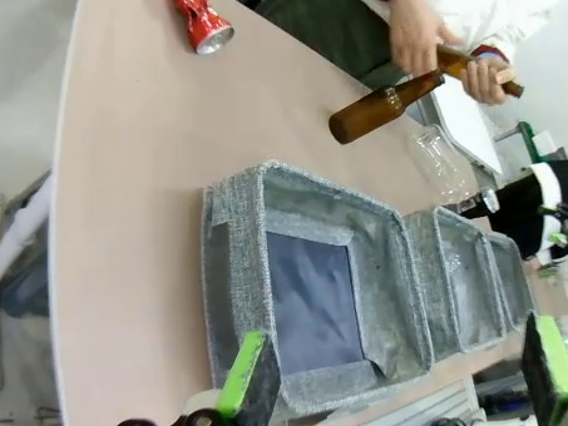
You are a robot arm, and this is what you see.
(1) Identify whichever of the crushed red can at (x=197, y=8) and point (x=445, y=213) lies farther from the camera.
A: the crushed red can at (x=197, y=8)
B: point (x=445, y=213)
Solution: B
(2) Point (x=3, y=87) or point (x=153, y=322), which one's closer?
A: point (x=3, y=87)
B: point (x=153, y=322)
Solution: B
(3) I need to know which is nearer the camera, point (x=294, y=148) or point (x=238, y=139).
A: point (x=294, y=148)
B: point (x=238, y=139)
Solution: B
(4) What depth does the camera see point (x=329, y=144) at?
A: 37.0 centimetres
B: 68.3 centimetres
Solution: B
(5) distance camera point (x=362, y=73)
A: 20.5 centimetres
B: 42.6 centimetres
C: 9.8 centimetres
D: 88.5 centimetres
Solution: D
(6) How much distance lies between the crushed red can at (x=197, y=8) and point (x=3, y=87), point to point?
A: 53.0 centimetres
B: 26.5 centimetres
C: 213.3 centimetres
D: 106.4 centimetres
Solution: D
